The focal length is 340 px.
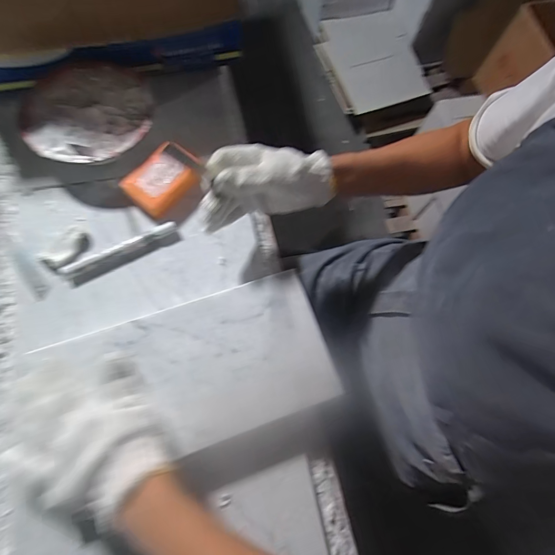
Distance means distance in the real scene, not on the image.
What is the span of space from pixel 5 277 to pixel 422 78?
5.580 feet

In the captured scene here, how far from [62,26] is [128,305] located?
0.382 metres

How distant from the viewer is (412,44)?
55.64 inches

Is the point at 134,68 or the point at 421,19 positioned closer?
the point at 134,68

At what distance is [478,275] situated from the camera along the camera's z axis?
221mm

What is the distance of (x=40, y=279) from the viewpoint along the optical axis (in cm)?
42.1

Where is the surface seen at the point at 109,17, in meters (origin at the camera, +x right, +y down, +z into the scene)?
(-0.221, -0.344, 0.446)

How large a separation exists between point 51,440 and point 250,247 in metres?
0.293

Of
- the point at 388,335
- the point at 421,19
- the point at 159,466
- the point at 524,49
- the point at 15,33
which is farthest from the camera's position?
the point at 421,19

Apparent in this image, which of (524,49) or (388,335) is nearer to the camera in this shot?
(388,335)

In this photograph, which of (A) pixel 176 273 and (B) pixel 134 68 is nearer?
(A) pixel 176 273

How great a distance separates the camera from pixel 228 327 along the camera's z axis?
0.377 m

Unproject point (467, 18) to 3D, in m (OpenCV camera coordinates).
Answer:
(0.776, -1.058, 1.383)

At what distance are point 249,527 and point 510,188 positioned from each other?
38.8cm

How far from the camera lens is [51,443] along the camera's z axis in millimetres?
310

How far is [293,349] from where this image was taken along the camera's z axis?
14.71 inches

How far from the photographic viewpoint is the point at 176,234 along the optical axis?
0.446m

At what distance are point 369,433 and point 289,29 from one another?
141.9 cm

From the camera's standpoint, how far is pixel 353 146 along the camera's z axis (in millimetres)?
1500

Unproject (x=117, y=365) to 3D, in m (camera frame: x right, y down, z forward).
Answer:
(-0.164, 0.090, 0.346)

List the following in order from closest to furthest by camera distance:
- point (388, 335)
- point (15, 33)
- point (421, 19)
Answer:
point (388, 335)
point (15, 33)
point (421, 19)

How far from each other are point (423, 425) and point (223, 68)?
58.7cm

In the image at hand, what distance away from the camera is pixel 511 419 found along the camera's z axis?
0.201 meters
